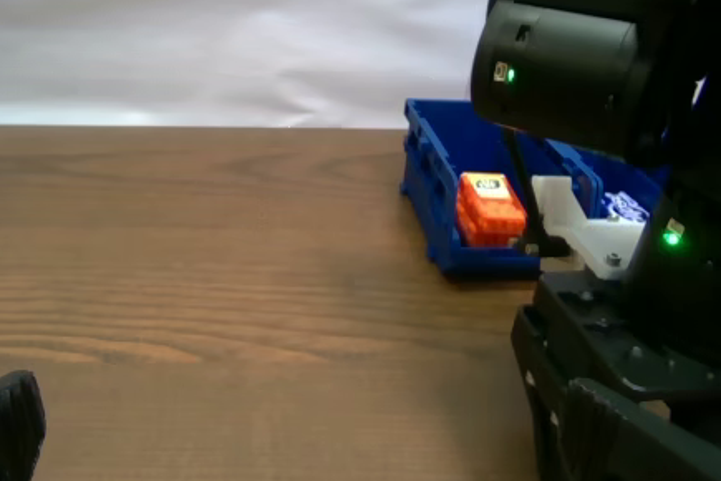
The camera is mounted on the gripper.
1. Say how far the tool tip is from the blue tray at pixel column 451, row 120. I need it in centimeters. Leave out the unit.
42.9
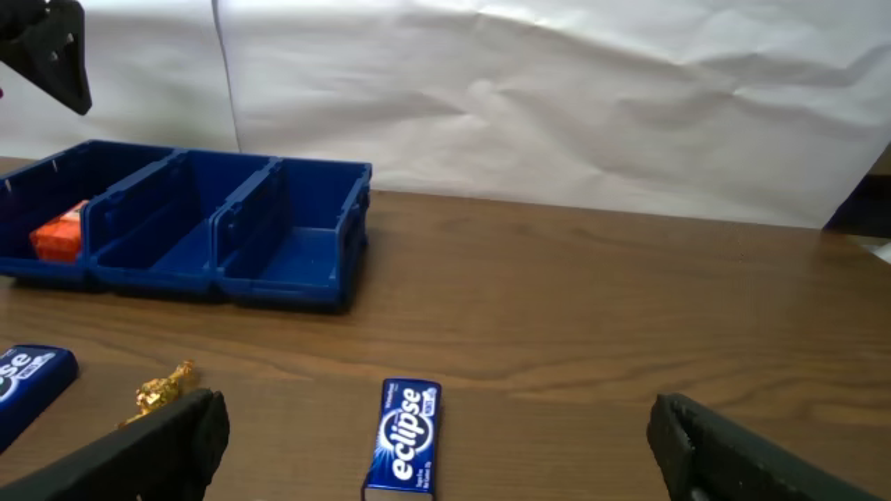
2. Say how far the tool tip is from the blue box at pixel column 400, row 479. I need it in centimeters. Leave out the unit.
16.7
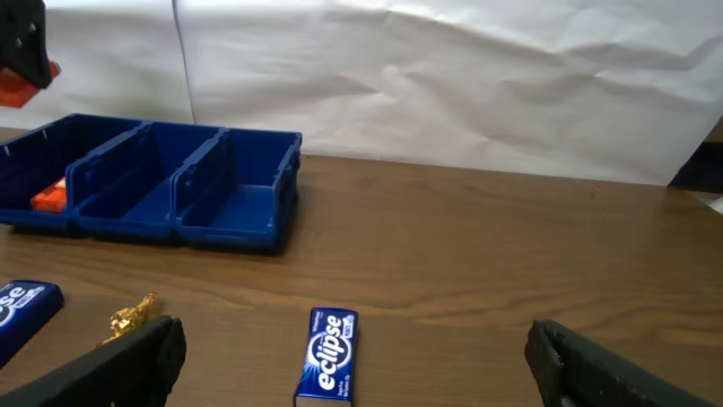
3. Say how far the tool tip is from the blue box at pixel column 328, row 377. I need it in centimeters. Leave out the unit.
17.1
